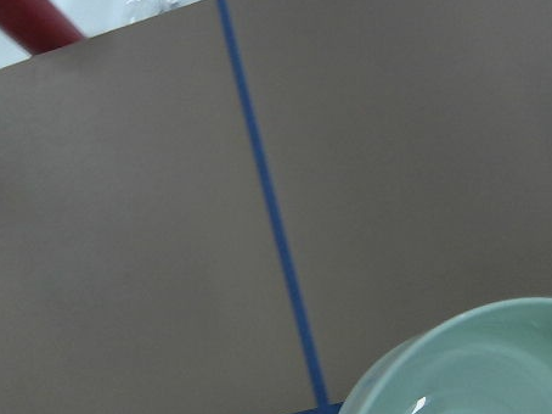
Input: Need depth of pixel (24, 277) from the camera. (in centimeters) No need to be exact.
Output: about 49cm
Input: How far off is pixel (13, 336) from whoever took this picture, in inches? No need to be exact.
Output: about 19in
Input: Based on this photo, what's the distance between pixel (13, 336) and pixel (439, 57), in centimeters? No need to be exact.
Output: about 43cm
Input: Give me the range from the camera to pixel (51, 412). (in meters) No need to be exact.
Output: about 0.46m
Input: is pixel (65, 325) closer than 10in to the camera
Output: nope
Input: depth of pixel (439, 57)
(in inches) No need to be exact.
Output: about 18in
